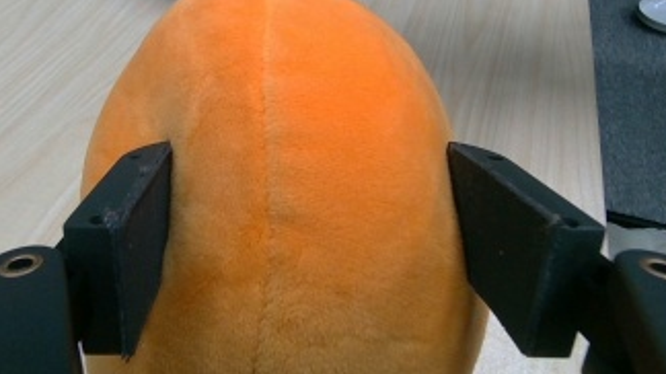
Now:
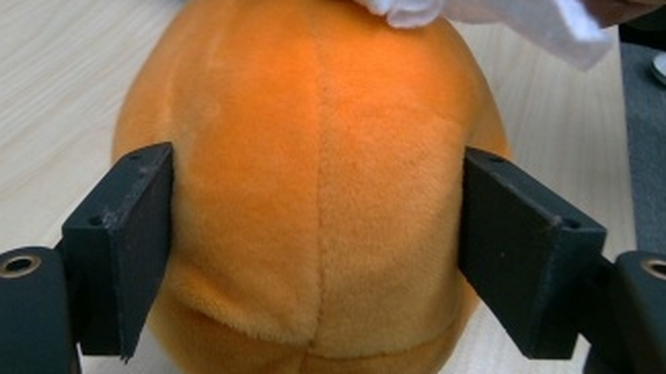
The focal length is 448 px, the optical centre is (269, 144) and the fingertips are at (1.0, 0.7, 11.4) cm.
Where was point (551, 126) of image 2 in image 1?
[522, 79]
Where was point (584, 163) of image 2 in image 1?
[554, 112]
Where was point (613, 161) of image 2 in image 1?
[582, 109]
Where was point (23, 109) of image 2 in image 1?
[5, 109]
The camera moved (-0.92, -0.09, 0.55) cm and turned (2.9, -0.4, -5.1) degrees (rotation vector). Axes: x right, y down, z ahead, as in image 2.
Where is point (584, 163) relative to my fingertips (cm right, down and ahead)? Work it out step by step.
Same point in image 1: (554, 112)
Lens distortion: small
Corrected for the turn = (554, 112) rotated by (-2.9, 0.4, 5.1) degrees = (559, 160)
Shift in x = 559 - 584 = -25 px
Pixels from centre = 559 - 269 = 290 px
Depth = (focal length * move right - pixels from centre * move ahead) / shift = (448 * (-0.92) - 290 * 0.55) / (-25) = (-412.16 - 159.5) / (-25) = -571.66 / (-25) = 22.9 cm
Right of the camera: about 16.3 cm
Down from the camera: about 1.0 cm
From the fingertips = (right, down, depth) - fingertips = (16.3, 1.0, 22.9) - (1.0, 0.7, 11.4) = (15.3, 0.3, 11.5) cm
Between the fingers? no
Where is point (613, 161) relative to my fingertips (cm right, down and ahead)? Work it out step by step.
Same point in image 1: (582, 109)
Lens distortion: small
Corrected for the turn = (582, 109) rotated by (-2.9, 0.4, 5.1) degrees = (587, 160)
Shift in x = 587 - 613 = -26 px
Pixels from centre = 587 - 269 = 318 px
Depth = (focal length * move right - pixels from centre * move ahead) / shift = (448 * (-0.92) - 318 * 0.55) / (-26) = (-412.16 - 174.9) / (-26) = -587.06 / (-26) = 22.6 cm
Right of the camera: about 17.6 cm
Down from the camera: about 0.9 cm
From the fingertips = (right, down, depth) - fingertips = (17.6, 0.9, 22.6) - (1.0, 0.7, 11.4) = (16.6, 0.2, 11.2) cm
Between the fingers? no
